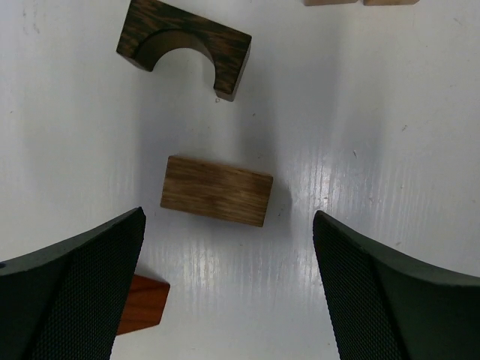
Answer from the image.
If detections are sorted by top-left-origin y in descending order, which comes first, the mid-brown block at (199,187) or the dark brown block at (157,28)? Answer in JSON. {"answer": "the mid-brown block"}
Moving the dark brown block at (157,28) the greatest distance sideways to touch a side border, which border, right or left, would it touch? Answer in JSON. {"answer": "right"}
